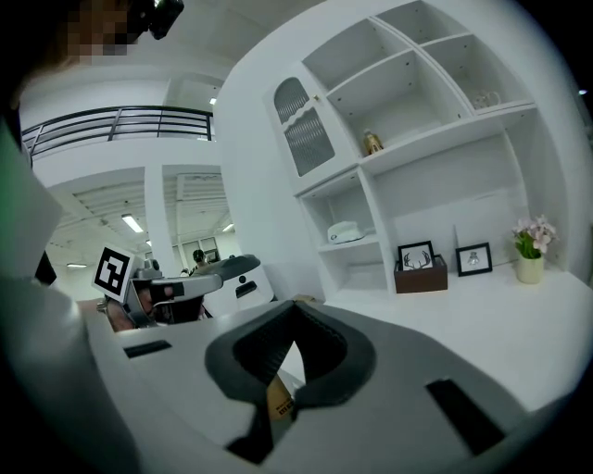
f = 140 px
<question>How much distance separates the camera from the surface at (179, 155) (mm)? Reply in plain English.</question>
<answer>The camera is 1363 millimeters from the surface at (179, 155).</answer>
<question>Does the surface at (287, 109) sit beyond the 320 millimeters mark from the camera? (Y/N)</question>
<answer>Y</answer>
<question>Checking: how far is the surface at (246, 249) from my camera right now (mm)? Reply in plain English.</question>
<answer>Depth: 1604 millimeters.</answer>
